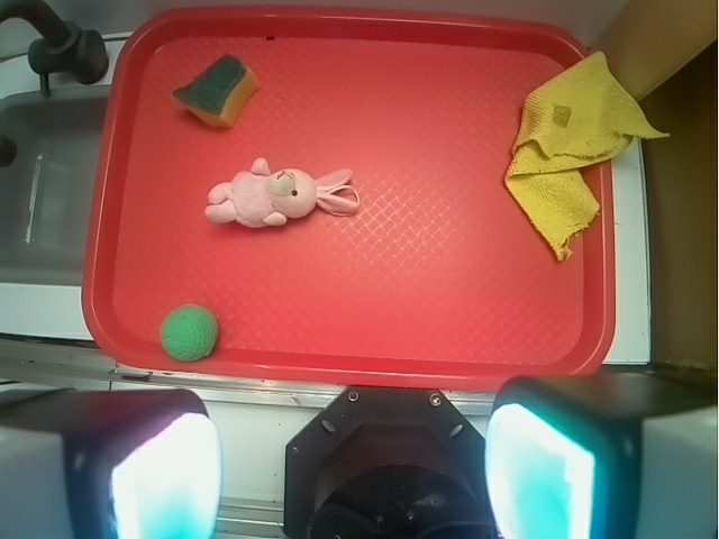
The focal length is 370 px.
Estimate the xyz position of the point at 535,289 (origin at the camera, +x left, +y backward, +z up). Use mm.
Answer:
(-153, -288, -11)

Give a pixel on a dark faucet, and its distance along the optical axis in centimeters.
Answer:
[51, 46], 28.9 centimeters

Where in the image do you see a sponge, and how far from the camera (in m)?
[215, 91], 0.283 m

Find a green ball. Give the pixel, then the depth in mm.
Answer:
[189,332], 259 mm

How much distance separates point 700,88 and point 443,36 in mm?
201

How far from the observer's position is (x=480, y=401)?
0.278 meters

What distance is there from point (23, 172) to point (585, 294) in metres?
0.499

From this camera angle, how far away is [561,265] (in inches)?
11.37

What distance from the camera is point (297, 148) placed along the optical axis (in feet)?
0.998

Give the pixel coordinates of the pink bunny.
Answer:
(278, 197)

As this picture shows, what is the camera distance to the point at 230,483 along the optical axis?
0.278m

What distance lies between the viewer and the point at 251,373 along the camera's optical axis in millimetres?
278

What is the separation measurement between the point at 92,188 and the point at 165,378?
0.580 ft

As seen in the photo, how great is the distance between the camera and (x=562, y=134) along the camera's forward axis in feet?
0.952

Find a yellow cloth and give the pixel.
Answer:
(567, 145)

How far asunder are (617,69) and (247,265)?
35.3cm

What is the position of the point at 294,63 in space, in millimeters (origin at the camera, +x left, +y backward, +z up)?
(40, -312, 182)

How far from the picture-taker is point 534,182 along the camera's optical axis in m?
0.292

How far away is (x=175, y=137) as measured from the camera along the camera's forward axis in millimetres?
309
